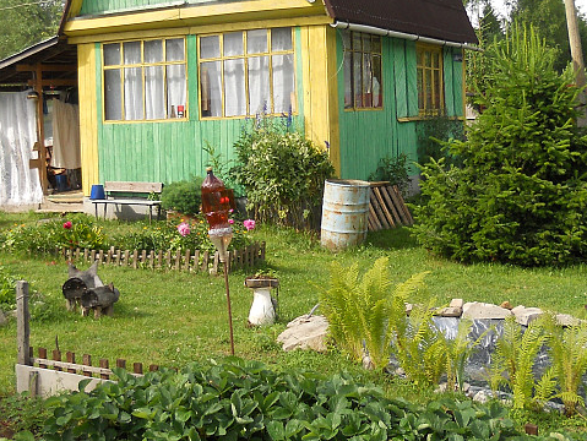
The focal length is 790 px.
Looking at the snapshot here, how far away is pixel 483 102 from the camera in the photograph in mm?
10246

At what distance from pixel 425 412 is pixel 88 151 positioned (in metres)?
12.4

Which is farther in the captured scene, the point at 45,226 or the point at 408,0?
the point at 408,0

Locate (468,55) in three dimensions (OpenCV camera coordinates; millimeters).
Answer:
(4576, -4360, 21138)

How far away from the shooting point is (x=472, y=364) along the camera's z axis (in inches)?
247

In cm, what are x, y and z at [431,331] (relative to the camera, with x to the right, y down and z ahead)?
(98, 79, 583)

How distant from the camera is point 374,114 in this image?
14.8 metres

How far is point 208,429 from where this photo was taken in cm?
430

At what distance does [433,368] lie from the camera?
5479 mm

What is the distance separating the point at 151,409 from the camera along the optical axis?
437 centimetres

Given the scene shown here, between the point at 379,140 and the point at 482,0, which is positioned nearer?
the point at 379,140

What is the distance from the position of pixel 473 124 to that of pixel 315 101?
3295 mm

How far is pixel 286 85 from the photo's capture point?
13.5 m

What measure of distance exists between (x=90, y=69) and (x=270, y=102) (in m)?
4.02

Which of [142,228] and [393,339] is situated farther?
[142,228]

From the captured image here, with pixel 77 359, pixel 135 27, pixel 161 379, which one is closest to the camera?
pixel 161 379

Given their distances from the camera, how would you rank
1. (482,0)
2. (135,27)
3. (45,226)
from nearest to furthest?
(45,226), (135,27), (482,0)

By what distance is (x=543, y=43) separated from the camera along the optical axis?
10.0 m

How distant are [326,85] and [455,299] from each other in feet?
21.1

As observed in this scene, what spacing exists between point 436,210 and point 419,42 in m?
7.50

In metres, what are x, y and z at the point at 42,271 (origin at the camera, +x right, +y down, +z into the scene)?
(-3.31, 0.67, 10.19)

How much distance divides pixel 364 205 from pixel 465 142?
201cm

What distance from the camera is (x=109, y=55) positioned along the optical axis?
15.0m
